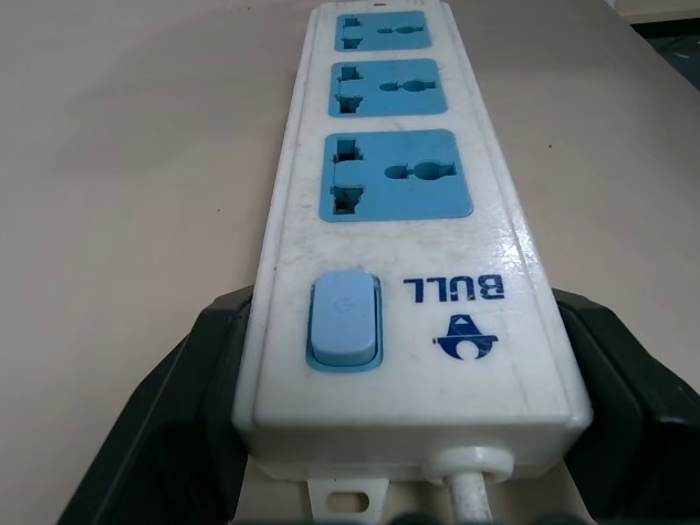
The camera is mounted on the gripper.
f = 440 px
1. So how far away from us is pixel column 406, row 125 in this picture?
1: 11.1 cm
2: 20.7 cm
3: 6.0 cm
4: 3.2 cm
1
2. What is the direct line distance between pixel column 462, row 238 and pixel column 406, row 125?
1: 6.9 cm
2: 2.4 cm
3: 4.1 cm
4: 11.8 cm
3
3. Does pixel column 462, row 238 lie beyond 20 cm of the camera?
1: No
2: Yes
1
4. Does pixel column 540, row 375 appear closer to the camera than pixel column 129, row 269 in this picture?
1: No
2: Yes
2
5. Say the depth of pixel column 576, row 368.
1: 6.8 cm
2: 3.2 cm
1
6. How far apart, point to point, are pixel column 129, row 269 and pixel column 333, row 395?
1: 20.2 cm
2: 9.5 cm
2
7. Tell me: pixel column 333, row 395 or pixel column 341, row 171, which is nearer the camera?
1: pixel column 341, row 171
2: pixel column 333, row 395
2
